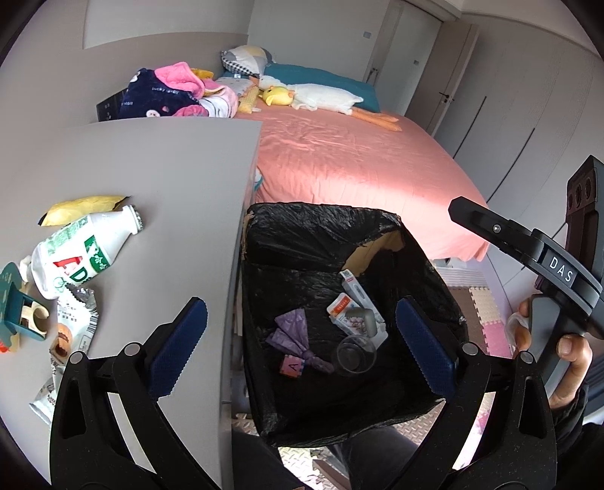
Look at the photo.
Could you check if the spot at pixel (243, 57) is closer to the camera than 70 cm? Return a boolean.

False

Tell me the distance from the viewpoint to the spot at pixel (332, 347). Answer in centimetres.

I'd say 46.0 cm.

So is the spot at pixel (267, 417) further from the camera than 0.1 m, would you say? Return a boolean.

True

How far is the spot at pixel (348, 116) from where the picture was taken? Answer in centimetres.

The camera is 147.7 cm from the spot at pixel (348, 116).

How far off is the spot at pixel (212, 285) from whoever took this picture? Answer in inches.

It's 7.7 in away.

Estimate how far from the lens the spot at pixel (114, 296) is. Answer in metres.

Looks like 0.158 m.

